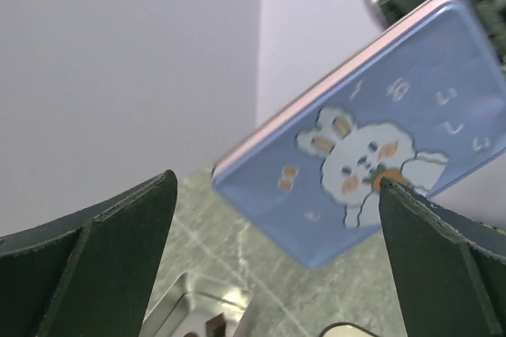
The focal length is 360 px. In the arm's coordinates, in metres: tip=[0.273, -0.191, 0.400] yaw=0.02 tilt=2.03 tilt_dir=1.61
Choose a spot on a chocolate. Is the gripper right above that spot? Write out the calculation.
Chocolate: pixel (215, 325)
Where the gripper would land: below the image
Gap right in the image ≈ -0.080 m
Gap up in the image ≈ 0.204 m
Image right, in the arm's axes = (cos(yaw), sin(yaw)) = (cos(0.02), sin(0.02)) = (1.000, 0.020)
Image up, in the arm's axes = (-sin(yaw), cos(yaw)) = (-0.020, 1.000)
Move = gap right × image right + gap up × image up = -0.080 × (1.000, 0.020) + 0.204 × (-0.020, 1.000) = (-0.084, 0.202) m
New position = tip + move = (0.273, -0.191) + (-0.084, 0.202) = (0.189, 0.011) m
Distance to move = √((-0.084)² + 0.202²) = 0.219 m
Lined up (within 0.02 m)? 0.219 ≥ 0.02, so no
